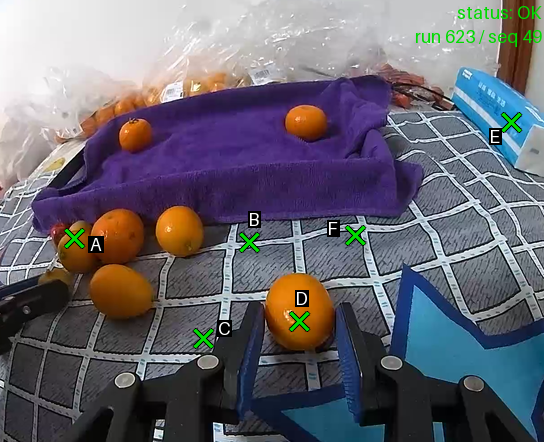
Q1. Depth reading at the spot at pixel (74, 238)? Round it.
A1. About 0.16 m.

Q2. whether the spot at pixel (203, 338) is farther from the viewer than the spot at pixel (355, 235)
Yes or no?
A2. No.

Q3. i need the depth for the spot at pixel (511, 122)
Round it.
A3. About 0.18 m.

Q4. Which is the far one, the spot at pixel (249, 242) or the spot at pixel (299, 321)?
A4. The spot at pixel (249, 242).

